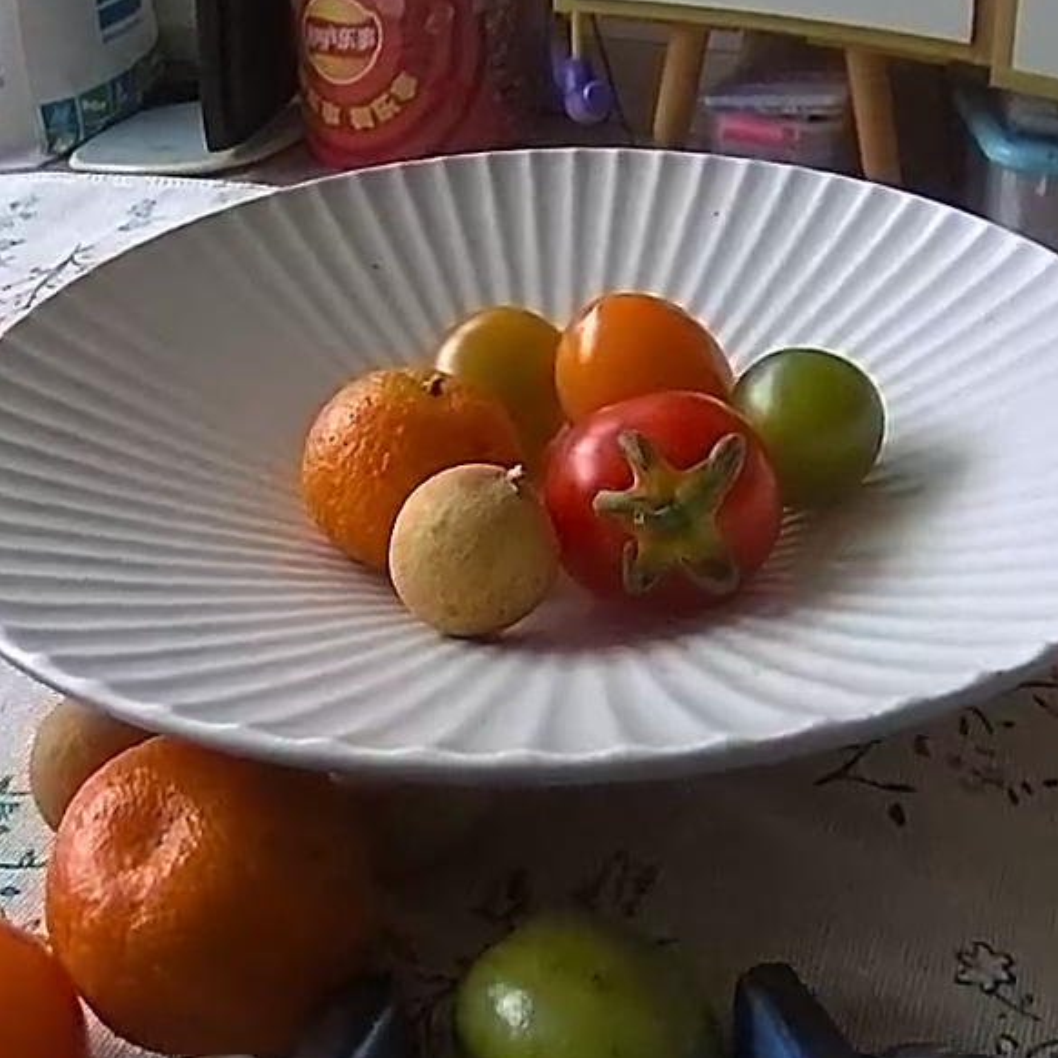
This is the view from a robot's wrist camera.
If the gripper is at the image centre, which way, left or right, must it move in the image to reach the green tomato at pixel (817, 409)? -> right
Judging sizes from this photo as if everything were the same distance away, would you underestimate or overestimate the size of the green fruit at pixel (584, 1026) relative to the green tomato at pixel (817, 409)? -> overestimate
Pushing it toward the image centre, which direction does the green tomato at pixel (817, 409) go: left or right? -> left
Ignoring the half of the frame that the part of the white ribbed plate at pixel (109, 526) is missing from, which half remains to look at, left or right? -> left
